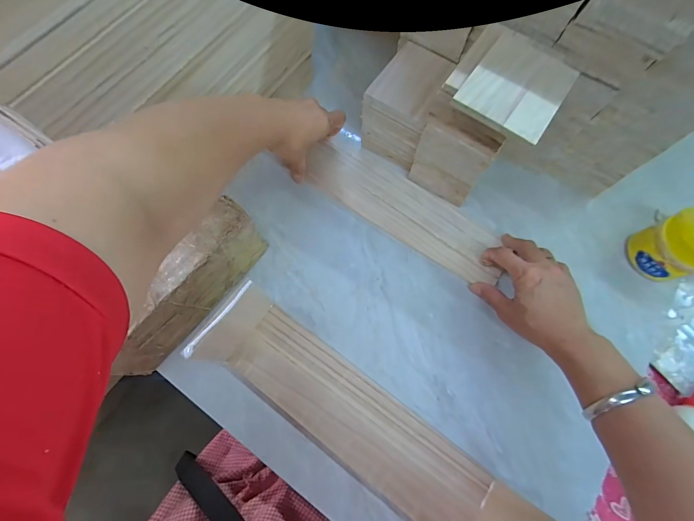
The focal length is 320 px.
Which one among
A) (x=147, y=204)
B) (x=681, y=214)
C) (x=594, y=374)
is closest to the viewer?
(x=147, y=204)

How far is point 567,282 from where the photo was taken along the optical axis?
0.358 m

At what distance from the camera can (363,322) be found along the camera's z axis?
1.355 ft

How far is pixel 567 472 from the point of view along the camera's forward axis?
36.8 cm

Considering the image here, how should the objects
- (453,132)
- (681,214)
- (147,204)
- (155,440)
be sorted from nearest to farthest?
(147,204), (453,132), (681,214), (155,440)

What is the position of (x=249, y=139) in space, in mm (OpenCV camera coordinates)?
(-84, -105, 276)

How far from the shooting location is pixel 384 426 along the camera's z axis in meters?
0.369

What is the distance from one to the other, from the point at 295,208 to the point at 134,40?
0.811ft

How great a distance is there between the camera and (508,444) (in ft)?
1.229

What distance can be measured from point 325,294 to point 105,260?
0.303 m

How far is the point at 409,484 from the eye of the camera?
0.352 metres

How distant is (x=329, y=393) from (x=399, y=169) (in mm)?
324

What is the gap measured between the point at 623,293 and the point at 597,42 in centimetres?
30.9

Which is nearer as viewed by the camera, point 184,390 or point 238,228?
point 238,228

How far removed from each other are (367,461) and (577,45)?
0.499m

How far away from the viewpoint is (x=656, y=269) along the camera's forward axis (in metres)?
0.422

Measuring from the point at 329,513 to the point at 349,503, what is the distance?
0.077ft

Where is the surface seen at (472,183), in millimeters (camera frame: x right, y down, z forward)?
(164, -101, 418)

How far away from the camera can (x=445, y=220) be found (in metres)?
0.452

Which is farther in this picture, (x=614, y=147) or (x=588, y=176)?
(x=588, y=176)

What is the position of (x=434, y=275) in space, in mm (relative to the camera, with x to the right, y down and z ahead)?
(119, 20, 435)

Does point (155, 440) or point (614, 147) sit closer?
point (614, 147)

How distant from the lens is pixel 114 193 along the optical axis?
0.466 ft
